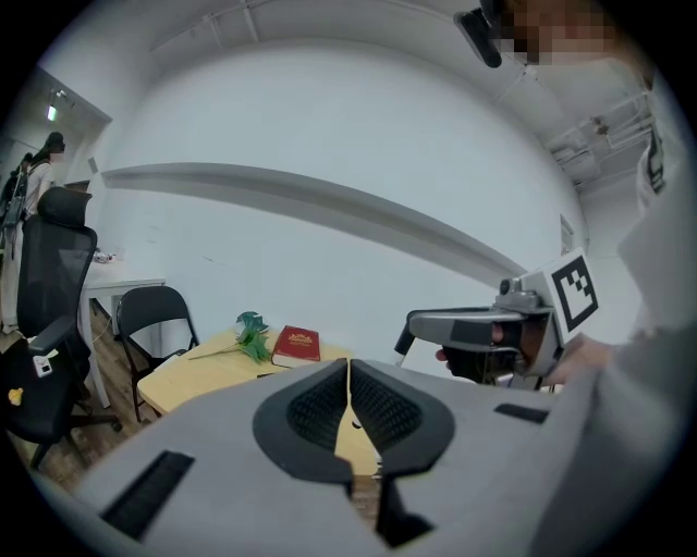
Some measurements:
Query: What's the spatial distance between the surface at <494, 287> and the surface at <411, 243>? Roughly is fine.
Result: Straight line: 69 cm.
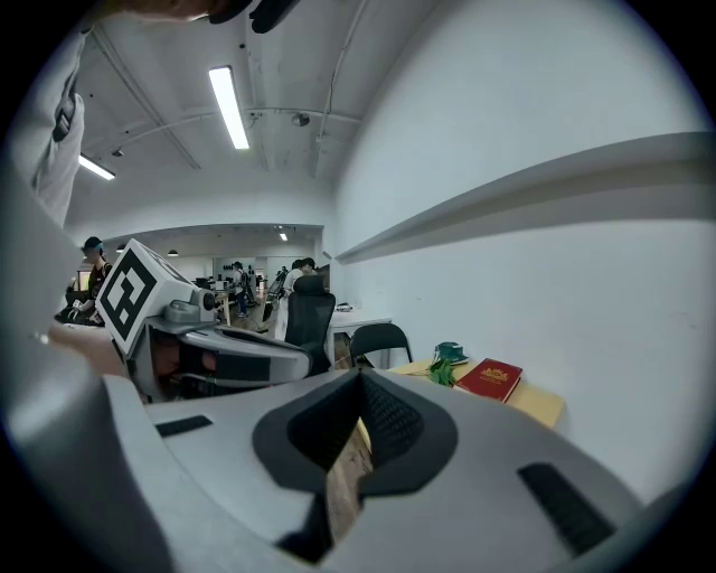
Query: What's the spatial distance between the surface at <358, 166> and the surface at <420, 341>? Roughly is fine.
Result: Straight line: 206 cm.
